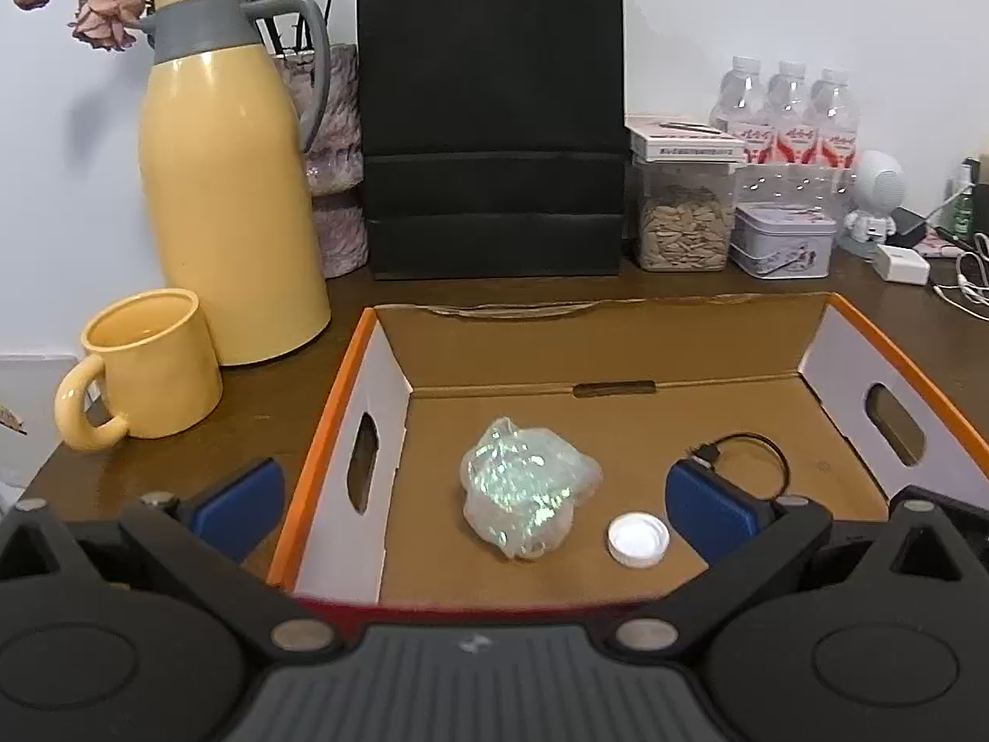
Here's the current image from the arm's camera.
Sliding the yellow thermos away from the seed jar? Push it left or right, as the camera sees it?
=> Left
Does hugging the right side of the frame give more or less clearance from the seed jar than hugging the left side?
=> Less
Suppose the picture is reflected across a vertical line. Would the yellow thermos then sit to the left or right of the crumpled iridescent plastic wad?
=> Right
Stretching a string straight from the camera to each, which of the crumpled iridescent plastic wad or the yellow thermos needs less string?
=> The crumpled iridescent plastic wad
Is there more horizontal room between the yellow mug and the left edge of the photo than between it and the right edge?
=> No
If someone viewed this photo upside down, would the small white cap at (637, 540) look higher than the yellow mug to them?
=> Yes
